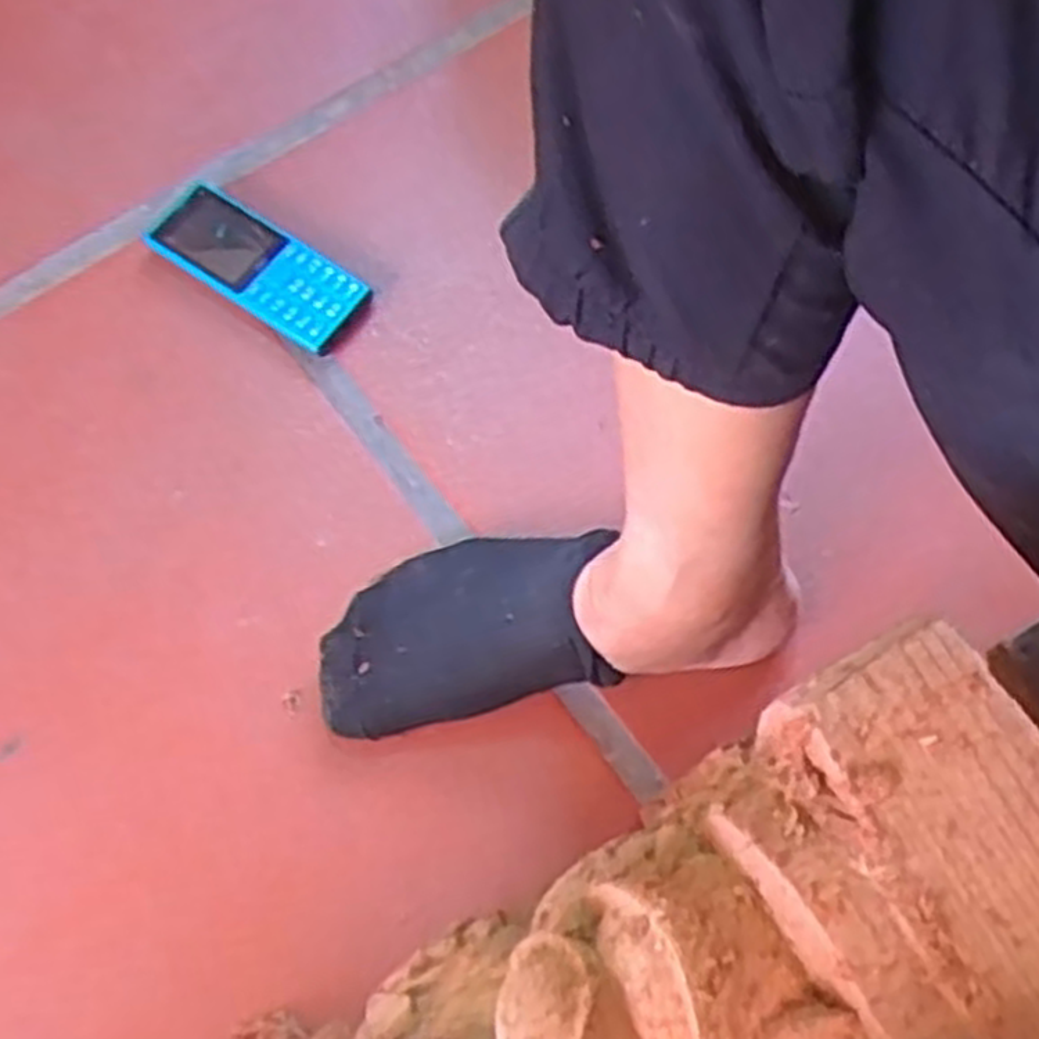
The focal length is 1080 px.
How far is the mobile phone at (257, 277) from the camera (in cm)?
61.4
